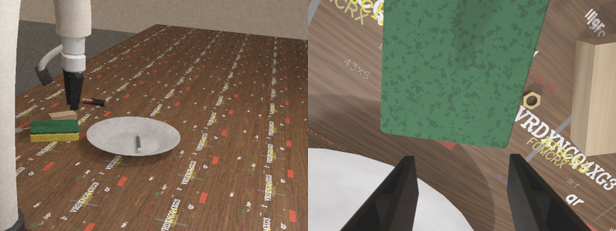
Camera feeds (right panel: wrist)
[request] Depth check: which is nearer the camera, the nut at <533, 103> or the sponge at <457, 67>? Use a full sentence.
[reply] Of the nut at <533, 103> and the sponge at <457, 67>, the one in front from the camera's view is the sponge.
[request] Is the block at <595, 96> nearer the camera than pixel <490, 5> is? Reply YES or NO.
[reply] NO
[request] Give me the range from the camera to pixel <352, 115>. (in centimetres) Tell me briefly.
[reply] Along the camera's viewing axis, pixel <352, 115> is 14.5 centimetres out.
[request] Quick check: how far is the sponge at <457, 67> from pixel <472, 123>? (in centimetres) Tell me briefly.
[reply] From the sponge at <457, 67> to pixel <472, 123> it is 2.9 centimetres.
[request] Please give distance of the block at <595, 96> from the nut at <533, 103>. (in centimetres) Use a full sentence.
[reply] Measured point to point, the block at <595, 96> and the nut at <533, 103> are 3.2 centimetres apart.
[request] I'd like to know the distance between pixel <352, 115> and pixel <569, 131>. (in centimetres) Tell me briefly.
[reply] The distance separating pixel <352, 115> and pixel <569, 131> is roughly 13.7 centimetres.
